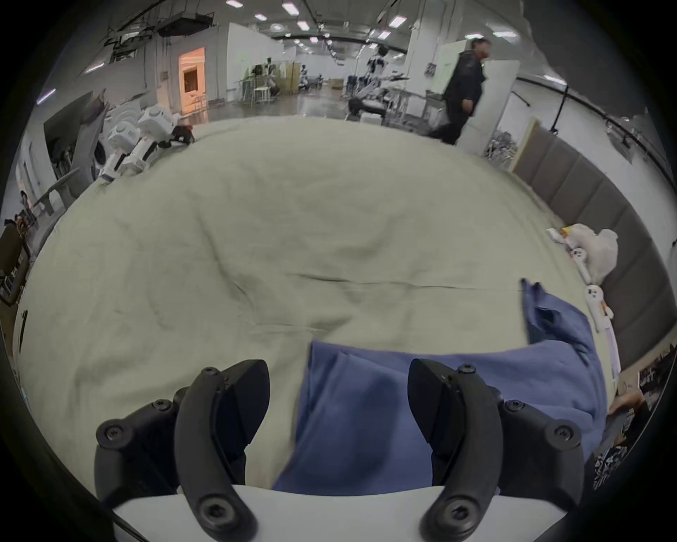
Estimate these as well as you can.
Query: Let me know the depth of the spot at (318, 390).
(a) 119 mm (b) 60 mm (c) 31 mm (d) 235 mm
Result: (a) 119 mm
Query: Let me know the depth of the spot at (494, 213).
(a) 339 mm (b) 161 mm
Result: (a) 339 mm
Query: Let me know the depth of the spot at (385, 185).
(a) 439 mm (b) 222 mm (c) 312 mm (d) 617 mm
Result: (c) 312 mm
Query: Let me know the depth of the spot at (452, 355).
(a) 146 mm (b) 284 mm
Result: (a) 146 mm
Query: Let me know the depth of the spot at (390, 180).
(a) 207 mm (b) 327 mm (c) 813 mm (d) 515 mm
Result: (b) 327 mm
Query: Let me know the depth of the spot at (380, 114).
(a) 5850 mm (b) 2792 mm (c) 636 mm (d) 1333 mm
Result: (b) 2792 mm
